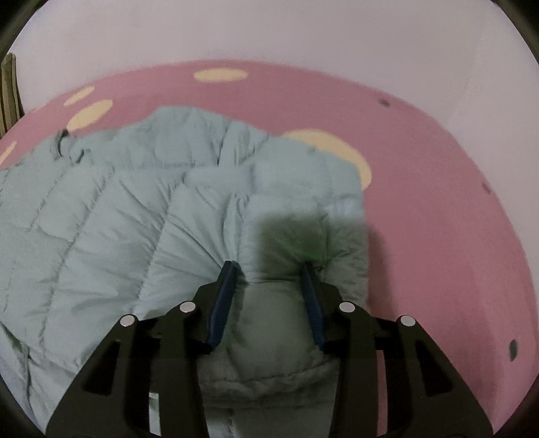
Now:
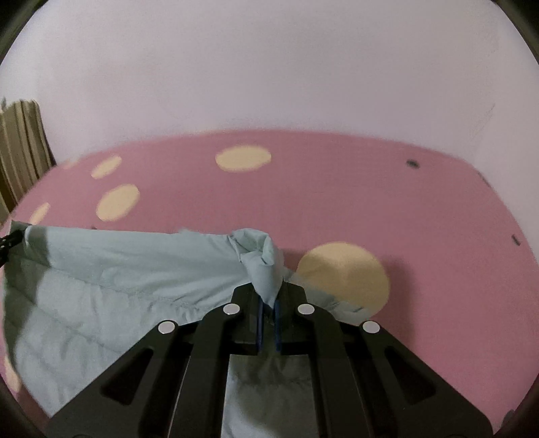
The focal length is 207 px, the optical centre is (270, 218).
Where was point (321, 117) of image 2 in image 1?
[297, 54]
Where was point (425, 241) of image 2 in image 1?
[398, 150]
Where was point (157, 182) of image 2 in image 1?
[132, 93]
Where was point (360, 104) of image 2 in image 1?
[336, 48]
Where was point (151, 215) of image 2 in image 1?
[124, 114]
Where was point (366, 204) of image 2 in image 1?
[339, 113]
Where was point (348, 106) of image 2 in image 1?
[324, 48]
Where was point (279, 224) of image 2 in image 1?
[256, 112]
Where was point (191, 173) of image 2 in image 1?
[167, 84]
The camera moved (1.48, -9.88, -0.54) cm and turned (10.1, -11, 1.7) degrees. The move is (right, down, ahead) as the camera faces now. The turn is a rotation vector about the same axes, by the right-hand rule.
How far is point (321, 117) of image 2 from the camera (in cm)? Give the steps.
Match in image 1: (297, 54)
Lens distortion: too large to triangulate
Depth by eye ~ 46.0 cm
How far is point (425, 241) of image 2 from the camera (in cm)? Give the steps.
Match in image 1: (398, 150)
Lens distortion: too large to triangulate
Depth by eye ~ 23.5 cm
